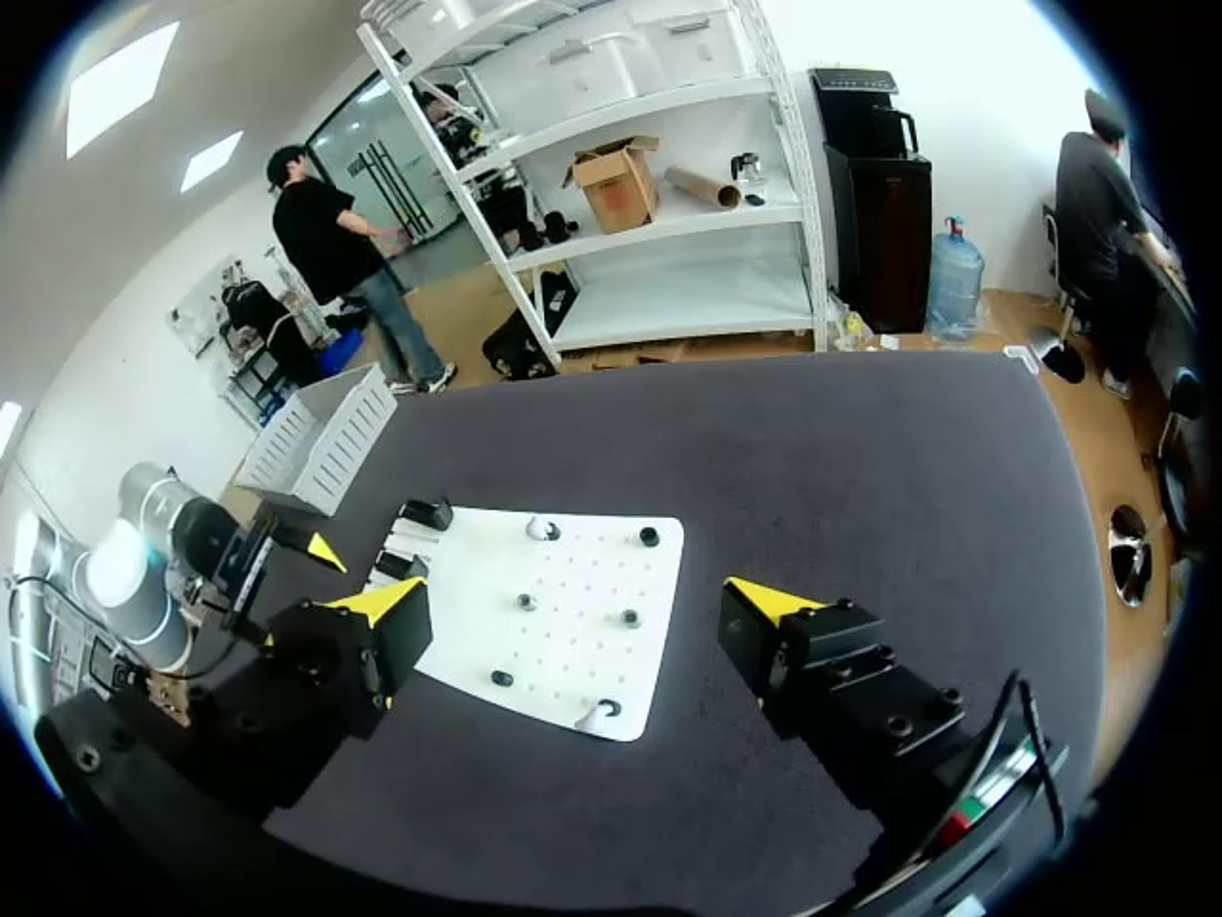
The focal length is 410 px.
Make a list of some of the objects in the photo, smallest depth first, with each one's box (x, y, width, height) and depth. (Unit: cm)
white pegboard: [386, 508, 298, 233]; 26.4 cm
black plastic part: [374, 550, 54, 31]; 33.2 cm
black plastic part: [397, 497, 56, 34]; 35.1 cm
white plastic basket: [235, 367, 162, 149]; 59.0 cm
cardboard box: [563, 136, 96, 97]; 103.7 cm
cardboard tube: [664, 166, 77, 42]; 105.9 cm
white metal shelf: [508, 178, 294, 93]; 113.6 cm
white metal shelf: [554, 260, 259, 92]; 156.7 cm

